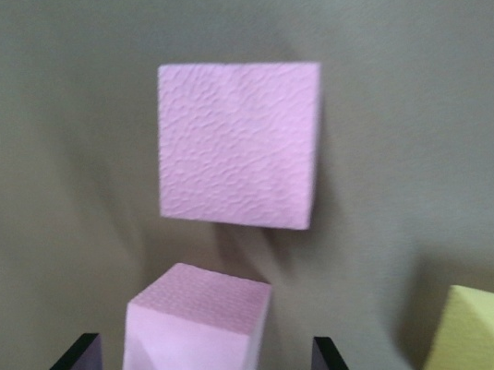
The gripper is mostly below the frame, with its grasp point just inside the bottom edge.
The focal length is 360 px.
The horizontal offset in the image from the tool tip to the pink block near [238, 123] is 14 mm right.
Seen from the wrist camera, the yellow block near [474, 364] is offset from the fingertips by 112 mm right.
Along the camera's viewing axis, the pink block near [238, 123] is 132 mm out.
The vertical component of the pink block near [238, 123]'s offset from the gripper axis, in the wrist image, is 100 mm up.
